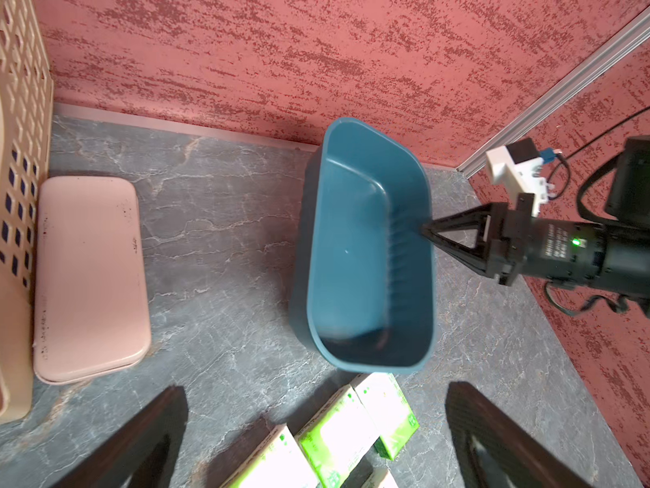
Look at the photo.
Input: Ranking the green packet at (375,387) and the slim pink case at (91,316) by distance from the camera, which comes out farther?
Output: the green packet
